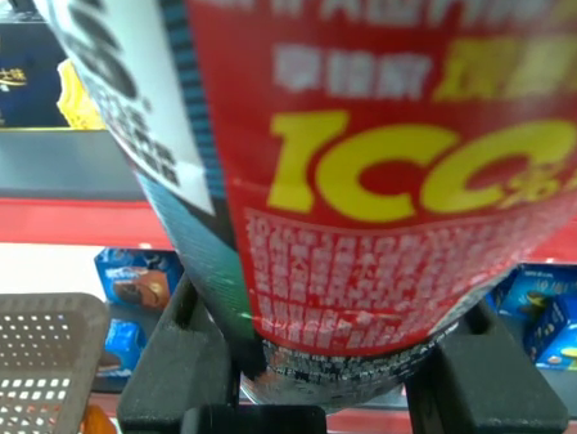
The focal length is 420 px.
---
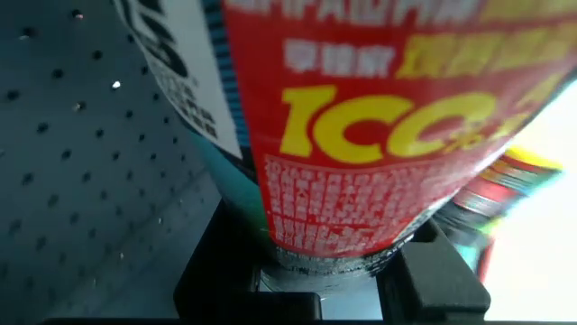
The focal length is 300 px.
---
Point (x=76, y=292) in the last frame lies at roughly 259 mm from the camera.
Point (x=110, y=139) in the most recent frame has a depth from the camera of 222 mm.
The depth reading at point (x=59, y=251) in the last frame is 228 mm.
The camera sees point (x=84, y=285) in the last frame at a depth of 264 mm.
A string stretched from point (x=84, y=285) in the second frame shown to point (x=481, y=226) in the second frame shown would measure 327 mm.
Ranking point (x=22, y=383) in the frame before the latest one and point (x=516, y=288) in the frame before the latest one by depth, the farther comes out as point (x=516, y=288) in the frame before the latest one.
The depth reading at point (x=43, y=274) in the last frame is 226 mm.
